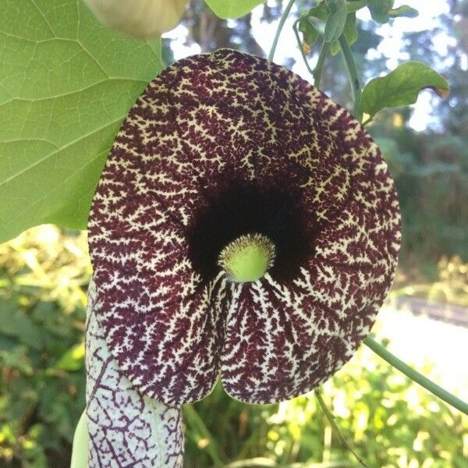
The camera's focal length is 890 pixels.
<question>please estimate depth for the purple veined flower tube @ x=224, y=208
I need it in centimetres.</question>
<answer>23.8</answer>
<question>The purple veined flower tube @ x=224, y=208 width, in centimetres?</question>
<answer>8.0</answer>
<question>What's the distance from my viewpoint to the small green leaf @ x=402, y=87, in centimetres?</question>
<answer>24.6</answer>
